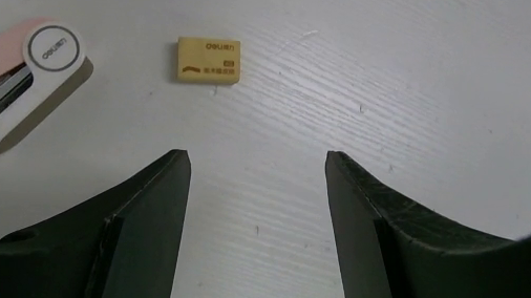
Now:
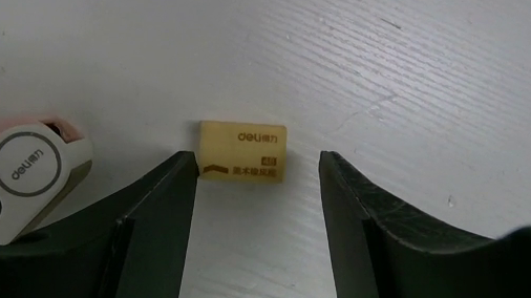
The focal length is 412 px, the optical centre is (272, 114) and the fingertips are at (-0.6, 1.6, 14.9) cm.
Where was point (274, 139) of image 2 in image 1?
[231, 48]
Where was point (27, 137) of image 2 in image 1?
[55, 29]
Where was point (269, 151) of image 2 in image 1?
[228, 56]
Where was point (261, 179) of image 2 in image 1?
[224, 78]
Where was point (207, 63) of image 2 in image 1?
[181, 1]
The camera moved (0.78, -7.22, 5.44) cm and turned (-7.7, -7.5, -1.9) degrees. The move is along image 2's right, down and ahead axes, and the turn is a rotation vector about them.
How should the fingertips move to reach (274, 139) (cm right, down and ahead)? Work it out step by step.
In image 1: (231, 48)
Lens distortion: small
Without the rotation = (231, 48) rotated by (7.7, 7.5, 1.9) degrees = (288, -11)
Shift in y = -11 - 139 = -150 px
Pixels from centre = -11 - 114 = -125 px
Depth = (focal length · move down - pixels from centre · move ahead) / shift = (412 · (-7.22) - (-125) · 5.44) / (-150) = (-2974.64 - (-680)) / (-150) = -2294.64 / (-150) = 15.3 cm
Right of the camera = (x - centre x) · depth / focal length = (274 - 272) · 15.3 / 412 = 0.1 cm
Down from the camera = (y - centre y) · depth / focal length = (139 - 114) · 15.3 / 412 = 0.9 cm
From the fingertips = (right, down, depth) - fingertips = (0.1, 0.9, 15.3) - (-0.6, 1.6, 14.9) = (0.7, -0.7, 0.4) cm
Would closing now pinch that exact spot? maybe
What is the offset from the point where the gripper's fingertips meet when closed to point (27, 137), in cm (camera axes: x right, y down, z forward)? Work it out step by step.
In image 1: (55, 29)
Lens distortion: small
Without the rotation = (55, 29) rotated by (7.7, 7.5, 1.9) degrees = (117, -30)
Shift in y = -30 - 137 = -167 px
Pixels from centre = -30 - 114 = -144 px
Depth = (focal length · move down - pixels from centre · move ahead) / shift = (412 · (-7.22) - (-144) · 5.44) / (-167) = (-2974.64 - (-783.36)) / (-167) = -2191.28 / (-167) = 13.1 cm
Right of the camera = (x - centre x) · depth / focal length = (27 - 272) · 13.1 / 412 = -7.8 cm
Down from the camera = (y - centre y) · depth / focal length = (137 - 114) · 13.1 / 412 = 0.7 cm
From the fingertips = (right, down, depth) - fingertips = (-7.8, 0.7, 13.1) - (-0.6, 1.6, 14.9) = (-7.2, -0.9, -1.8) cm
Would closing now pinch that exact spot? no
